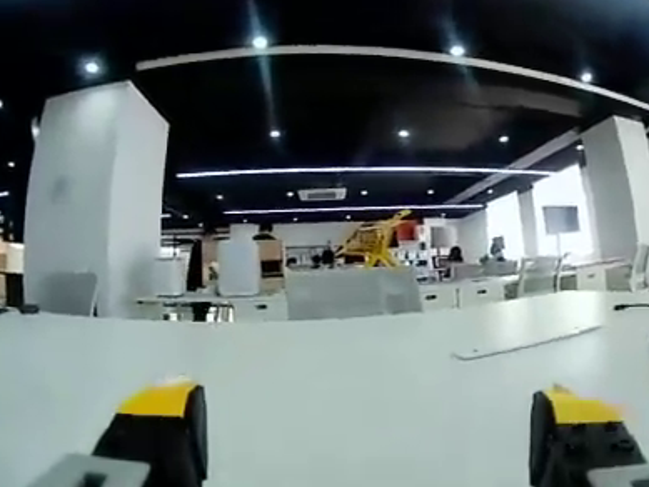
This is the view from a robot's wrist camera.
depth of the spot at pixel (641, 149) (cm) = 307
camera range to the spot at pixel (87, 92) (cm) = 240
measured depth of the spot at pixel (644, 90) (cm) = 273
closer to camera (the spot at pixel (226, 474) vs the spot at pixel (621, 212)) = spot at pixel (226, 474)
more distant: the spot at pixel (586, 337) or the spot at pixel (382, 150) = spot at pixel (382, 150)
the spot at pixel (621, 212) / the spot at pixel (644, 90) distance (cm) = 168
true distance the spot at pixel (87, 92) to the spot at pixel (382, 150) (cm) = 417
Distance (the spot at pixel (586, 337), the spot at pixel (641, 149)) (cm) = 472
